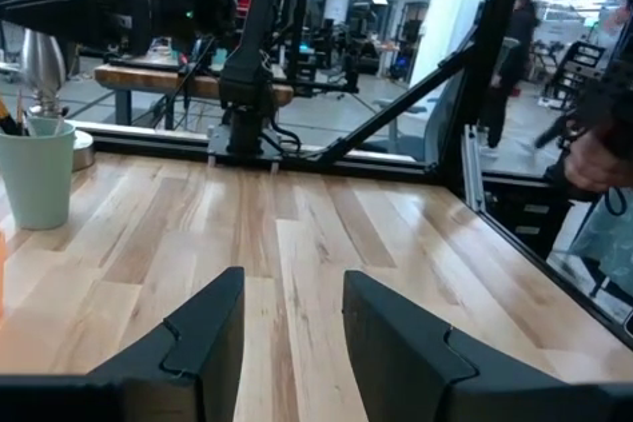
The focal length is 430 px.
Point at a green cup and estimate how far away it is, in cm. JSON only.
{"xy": [35, 158], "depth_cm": 43.5}
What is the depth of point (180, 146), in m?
0.783
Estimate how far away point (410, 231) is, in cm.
58.5
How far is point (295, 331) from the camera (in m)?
0.370
